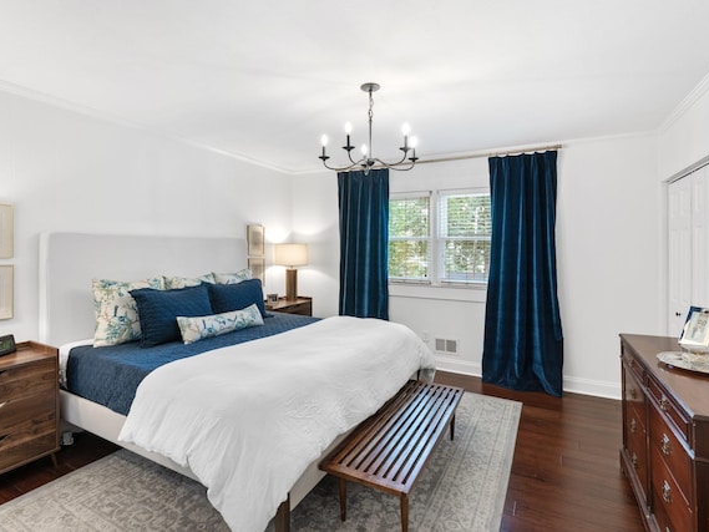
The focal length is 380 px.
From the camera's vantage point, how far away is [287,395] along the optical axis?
6.03 feet

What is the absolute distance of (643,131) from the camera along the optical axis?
136 inches

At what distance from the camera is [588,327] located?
3760mm

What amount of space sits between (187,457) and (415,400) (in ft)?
4.82

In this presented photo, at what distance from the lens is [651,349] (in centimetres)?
211

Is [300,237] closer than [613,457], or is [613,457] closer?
[613,457]

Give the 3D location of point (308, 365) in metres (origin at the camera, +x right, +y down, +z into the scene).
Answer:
(-0.26, 0.56, 2.16)

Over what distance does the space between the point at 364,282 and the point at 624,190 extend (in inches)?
110

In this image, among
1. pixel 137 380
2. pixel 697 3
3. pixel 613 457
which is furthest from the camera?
pixel 613 457

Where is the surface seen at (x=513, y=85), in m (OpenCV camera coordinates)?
(1.05, -1.19, 2.53)

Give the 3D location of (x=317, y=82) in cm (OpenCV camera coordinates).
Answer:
(-24, -119, 250)

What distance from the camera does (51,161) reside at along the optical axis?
285 centimetres

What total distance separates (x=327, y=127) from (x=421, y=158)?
4.82 ft

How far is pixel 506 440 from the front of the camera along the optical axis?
2.83 m

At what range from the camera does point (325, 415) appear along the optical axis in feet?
6.37

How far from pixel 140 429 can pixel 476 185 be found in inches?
147

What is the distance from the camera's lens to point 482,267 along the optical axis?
4.27m

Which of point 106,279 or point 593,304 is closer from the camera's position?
point 106,279

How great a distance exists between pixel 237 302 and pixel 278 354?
1.20 meters

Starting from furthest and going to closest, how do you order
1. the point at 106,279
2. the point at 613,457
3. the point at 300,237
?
the point at 300,237
the point at 106,279
the point at 613,457

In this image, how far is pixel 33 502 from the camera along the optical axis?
213cm

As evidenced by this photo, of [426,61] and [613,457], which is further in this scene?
[613,457]

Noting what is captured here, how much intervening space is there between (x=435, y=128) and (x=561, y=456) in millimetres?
2740
